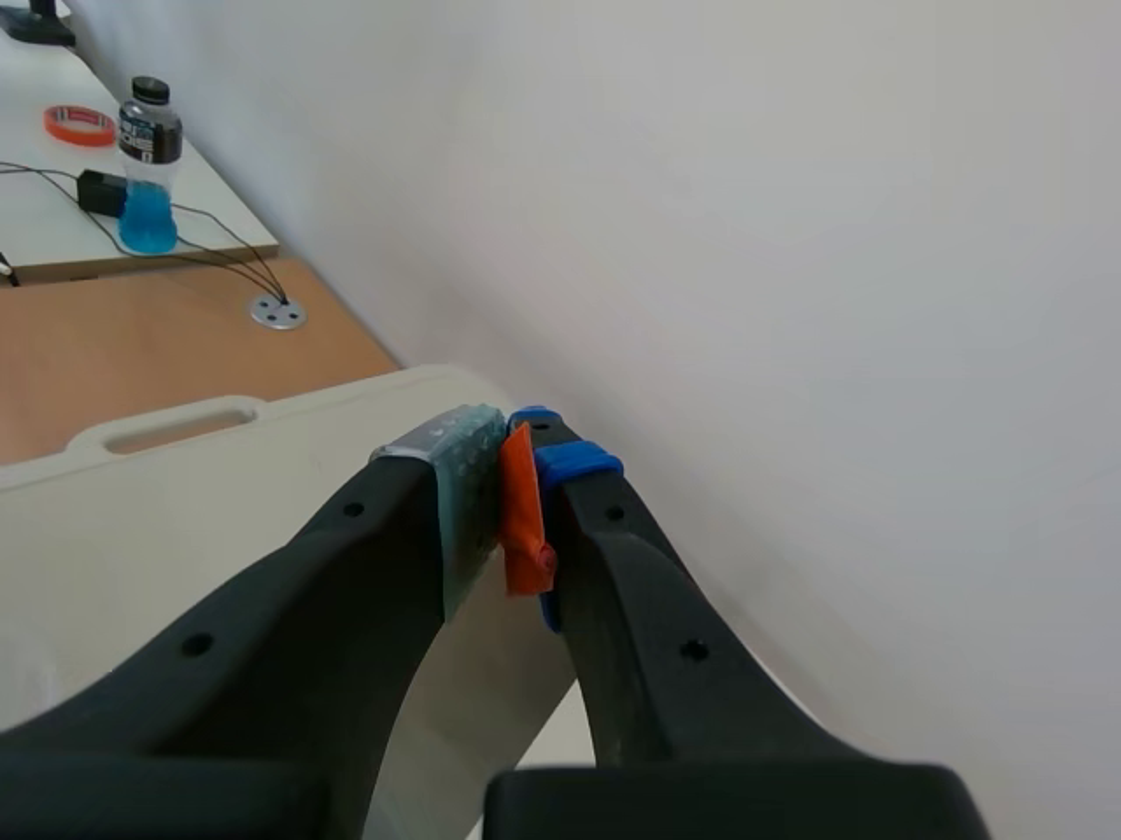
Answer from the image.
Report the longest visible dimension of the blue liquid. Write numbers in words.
nine centimetres

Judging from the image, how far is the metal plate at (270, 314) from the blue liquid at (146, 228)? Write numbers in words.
nineteen centimetres

